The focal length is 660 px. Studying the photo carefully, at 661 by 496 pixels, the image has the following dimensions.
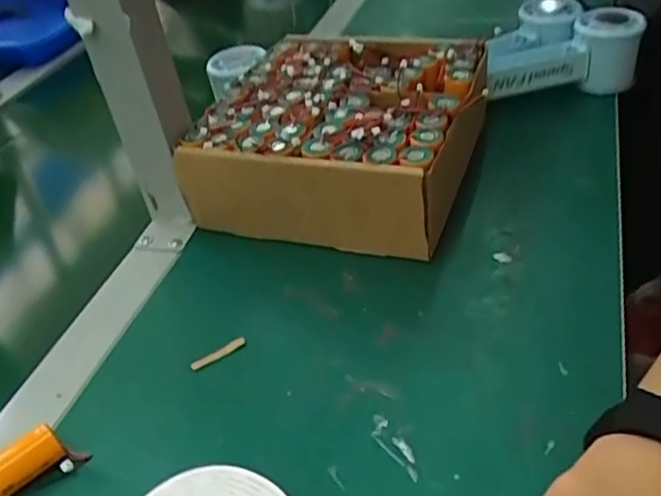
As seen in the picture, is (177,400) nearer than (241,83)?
Yes

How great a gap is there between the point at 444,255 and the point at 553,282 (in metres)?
0.14

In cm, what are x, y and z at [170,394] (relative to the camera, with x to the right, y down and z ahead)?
(-9.2, 8.4, 38.0)

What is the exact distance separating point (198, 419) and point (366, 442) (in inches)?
3.77

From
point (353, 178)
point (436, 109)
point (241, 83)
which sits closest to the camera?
point (353, 178)

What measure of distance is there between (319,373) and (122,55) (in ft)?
0.78

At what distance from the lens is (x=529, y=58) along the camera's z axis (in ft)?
1.92

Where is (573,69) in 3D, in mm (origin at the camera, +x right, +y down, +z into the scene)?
(200, -147, 544)

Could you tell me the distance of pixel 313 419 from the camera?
35.8cm

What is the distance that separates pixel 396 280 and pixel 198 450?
16.2 cm

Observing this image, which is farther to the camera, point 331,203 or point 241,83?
point 241,83

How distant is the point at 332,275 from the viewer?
1.458 ft

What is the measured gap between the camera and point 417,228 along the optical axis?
425 mm

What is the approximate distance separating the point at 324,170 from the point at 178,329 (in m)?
0.14

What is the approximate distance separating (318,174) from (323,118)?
6.2cm

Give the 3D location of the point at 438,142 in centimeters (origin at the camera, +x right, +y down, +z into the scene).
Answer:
(6.9, -6.7, 42.1)

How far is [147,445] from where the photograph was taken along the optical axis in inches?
14.04

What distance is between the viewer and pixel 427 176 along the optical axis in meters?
0.40

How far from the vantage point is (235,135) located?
1.519 ft

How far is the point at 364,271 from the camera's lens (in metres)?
0.45

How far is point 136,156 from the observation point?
1.566 feet

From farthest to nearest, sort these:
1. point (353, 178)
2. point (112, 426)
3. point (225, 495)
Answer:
point (353, 178) > point (112, 426) > point (225, 495)

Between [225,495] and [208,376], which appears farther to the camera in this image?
[208,376]
